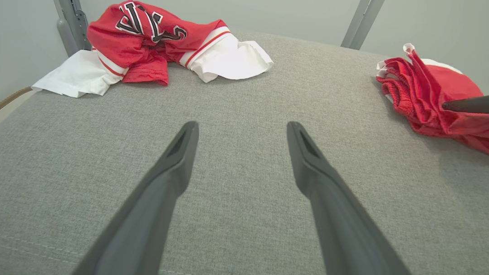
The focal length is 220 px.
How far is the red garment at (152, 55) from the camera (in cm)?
28.8
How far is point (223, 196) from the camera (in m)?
0.20
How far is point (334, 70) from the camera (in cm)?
37.8
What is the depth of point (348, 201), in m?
0.07
